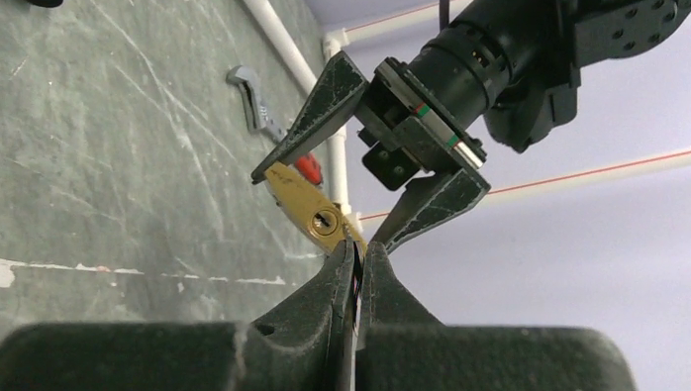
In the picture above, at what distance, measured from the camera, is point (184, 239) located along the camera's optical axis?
342mm

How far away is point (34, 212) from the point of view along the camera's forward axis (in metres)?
0.23

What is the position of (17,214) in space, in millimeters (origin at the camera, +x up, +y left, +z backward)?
(-9, 163, -225)

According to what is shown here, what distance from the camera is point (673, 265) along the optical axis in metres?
0.60

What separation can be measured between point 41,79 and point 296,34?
19.26 inches

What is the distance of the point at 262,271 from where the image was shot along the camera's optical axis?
1.473 ft

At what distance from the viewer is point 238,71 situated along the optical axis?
450mm

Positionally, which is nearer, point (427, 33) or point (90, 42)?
point (90, 42)

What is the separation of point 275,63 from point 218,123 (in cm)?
19.8

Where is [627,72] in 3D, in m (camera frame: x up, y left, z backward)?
(0.202, -0.464, -0.671)

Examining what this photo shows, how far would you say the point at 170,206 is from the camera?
1.092 feet

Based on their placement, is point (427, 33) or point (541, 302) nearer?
point (541, 302)

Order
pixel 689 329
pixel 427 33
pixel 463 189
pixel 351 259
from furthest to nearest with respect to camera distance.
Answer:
pixel 427 33
pixel 689 329
pixel 463 189
pixel 351 259

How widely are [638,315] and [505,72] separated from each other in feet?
1.75

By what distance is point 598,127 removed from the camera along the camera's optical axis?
2.192 feet

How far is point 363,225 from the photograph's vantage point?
2.164ft

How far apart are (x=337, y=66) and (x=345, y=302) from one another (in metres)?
0.16

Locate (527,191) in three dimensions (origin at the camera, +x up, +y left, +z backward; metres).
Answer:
(0.006, -0.267, -0.613)

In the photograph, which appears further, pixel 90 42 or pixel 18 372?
pixel 90 42

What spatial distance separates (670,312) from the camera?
0.58 meters

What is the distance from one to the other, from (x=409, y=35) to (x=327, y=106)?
68.8 cm

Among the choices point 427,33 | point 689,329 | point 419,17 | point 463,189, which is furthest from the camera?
point 427,33

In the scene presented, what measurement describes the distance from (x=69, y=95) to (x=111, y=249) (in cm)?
9.5
